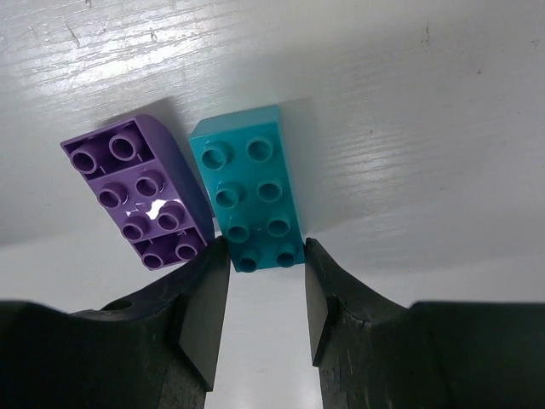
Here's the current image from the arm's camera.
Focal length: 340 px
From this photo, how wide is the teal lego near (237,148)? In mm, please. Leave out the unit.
30

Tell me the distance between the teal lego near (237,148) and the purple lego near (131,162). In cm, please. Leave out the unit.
3.9

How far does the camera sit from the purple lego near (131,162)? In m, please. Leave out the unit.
0.120

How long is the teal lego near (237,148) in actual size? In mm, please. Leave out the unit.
65

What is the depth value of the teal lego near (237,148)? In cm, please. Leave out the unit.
11.5

